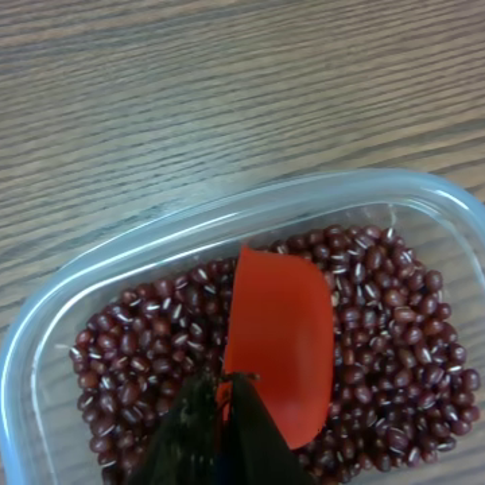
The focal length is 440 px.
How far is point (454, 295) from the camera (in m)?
0.199
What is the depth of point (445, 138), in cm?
20.8
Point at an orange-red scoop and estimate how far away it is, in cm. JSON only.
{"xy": [279, 336], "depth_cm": 12.0}
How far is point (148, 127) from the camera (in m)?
0.200
